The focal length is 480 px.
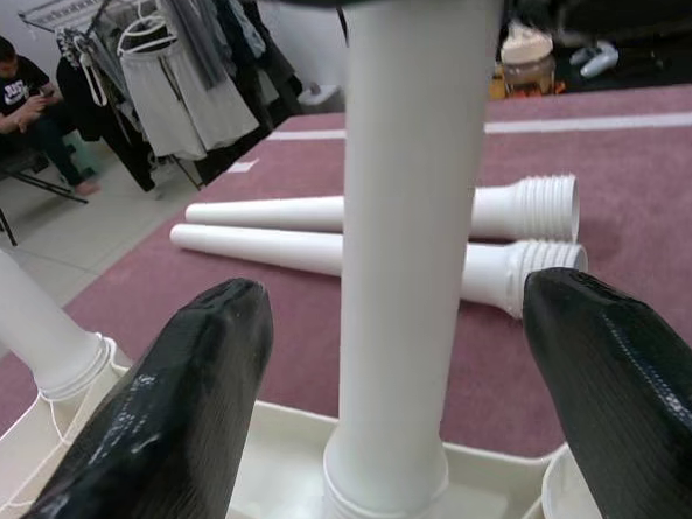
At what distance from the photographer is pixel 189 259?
1.660 ft

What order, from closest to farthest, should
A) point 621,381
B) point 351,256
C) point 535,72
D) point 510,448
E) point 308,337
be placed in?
point 621,381, point 351,256, point 510,448, point 308,337, point 535,72

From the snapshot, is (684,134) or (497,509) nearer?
(497,509)

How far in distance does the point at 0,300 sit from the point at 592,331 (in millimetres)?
313

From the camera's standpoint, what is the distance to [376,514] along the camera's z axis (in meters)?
0.186

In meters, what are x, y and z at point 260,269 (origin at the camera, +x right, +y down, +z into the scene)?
(-0.077, 0.010, 0.434)

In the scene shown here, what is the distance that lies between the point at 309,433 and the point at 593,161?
0.318 meters

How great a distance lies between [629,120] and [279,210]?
1.091 feet

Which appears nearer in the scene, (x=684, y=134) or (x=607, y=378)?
(x=607, y=378)

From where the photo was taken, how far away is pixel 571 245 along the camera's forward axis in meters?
0.271

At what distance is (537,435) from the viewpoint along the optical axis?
8.77 inches

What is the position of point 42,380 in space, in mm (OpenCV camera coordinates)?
(-192, 77, 306)

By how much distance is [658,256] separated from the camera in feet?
0.949

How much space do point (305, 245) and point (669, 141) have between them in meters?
0.308

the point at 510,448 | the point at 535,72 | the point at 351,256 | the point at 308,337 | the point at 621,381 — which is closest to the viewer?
the point at 621,381

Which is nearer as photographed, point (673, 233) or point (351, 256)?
point (351, 256)

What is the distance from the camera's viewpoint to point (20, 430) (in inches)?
12.62

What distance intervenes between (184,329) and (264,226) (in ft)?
1.366

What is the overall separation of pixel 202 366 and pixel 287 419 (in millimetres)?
213

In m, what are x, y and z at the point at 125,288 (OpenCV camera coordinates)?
(-0.232, 0.031, 0.506)

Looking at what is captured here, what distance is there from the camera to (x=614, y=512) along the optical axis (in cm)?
6.6

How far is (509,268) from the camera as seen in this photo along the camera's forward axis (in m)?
0.278

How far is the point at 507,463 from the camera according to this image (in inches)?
7.45
